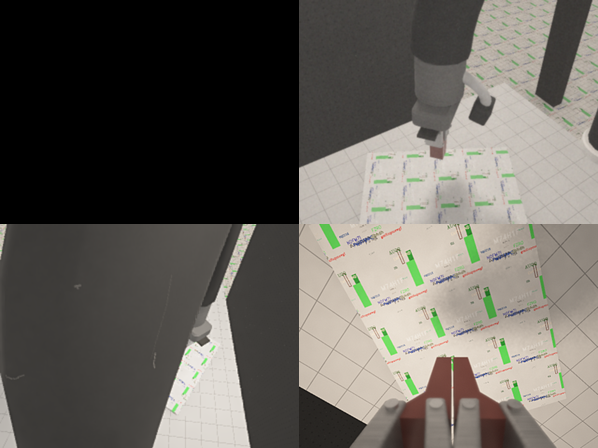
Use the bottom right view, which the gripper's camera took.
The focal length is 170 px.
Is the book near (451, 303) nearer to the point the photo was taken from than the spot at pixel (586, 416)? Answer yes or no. Yes
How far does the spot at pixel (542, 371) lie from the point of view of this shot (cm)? 17.9
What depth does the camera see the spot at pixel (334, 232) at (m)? 0.136
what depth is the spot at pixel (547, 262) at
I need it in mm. 153
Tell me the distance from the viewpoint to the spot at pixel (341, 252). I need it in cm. 14.0
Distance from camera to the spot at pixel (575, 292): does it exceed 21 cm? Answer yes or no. No
